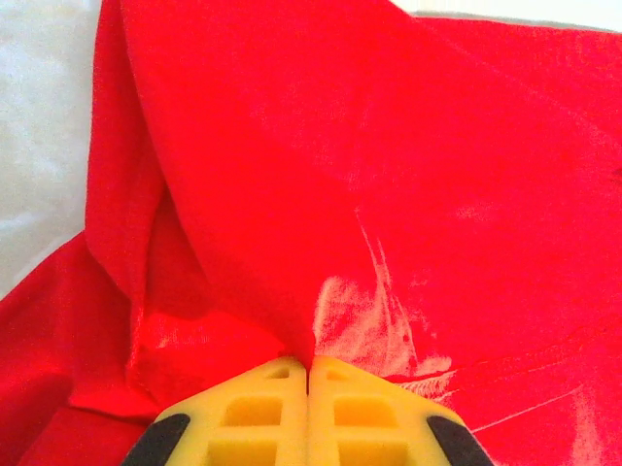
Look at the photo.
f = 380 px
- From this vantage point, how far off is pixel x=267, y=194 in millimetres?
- 139 mm
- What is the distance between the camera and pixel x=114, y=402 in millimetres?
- 117 mm
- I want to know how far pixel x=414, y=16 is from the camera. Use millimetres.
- 174 mm
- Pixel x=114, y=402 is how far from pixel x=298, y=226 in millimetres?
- 83 mm
